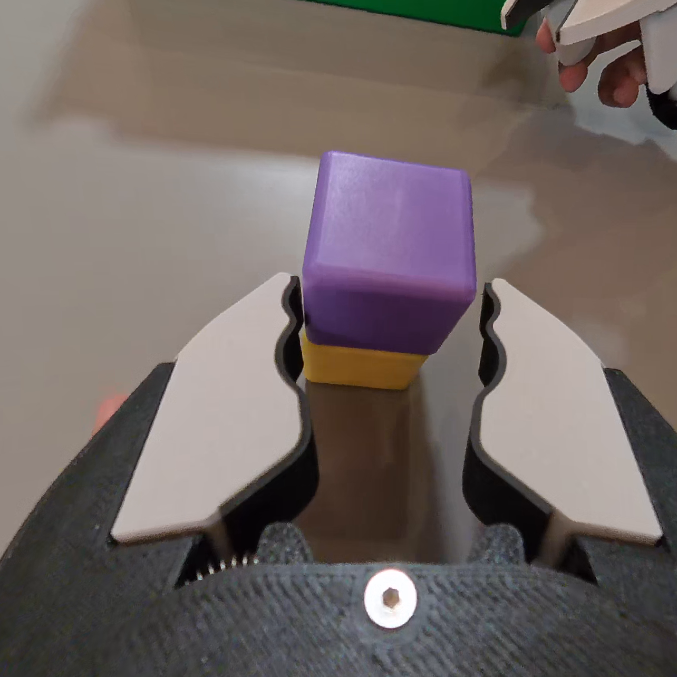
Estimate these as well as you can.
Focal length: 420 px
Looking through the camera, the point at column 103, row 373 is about 0.17 metres away.
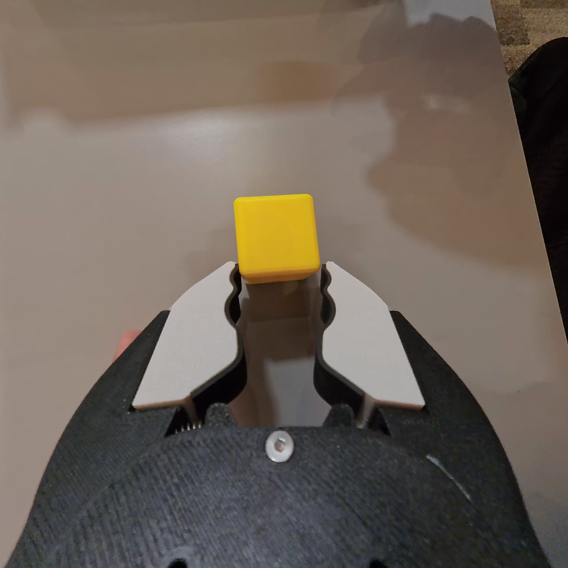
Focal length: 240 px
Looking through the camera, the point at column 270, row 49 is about 0.18 metres away.
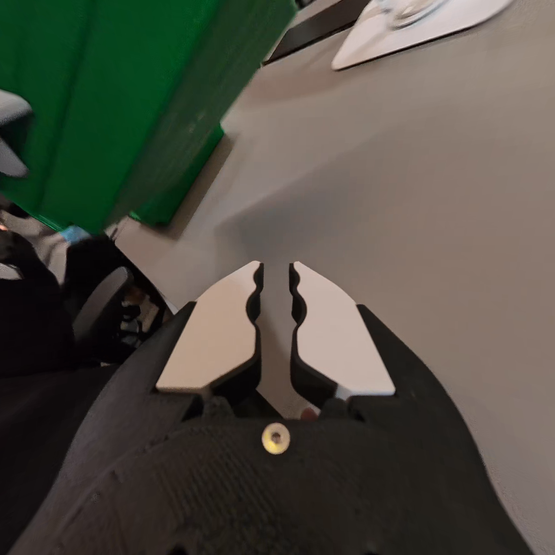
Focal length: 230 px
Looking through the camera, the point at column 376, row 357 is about 0.07 metres away.
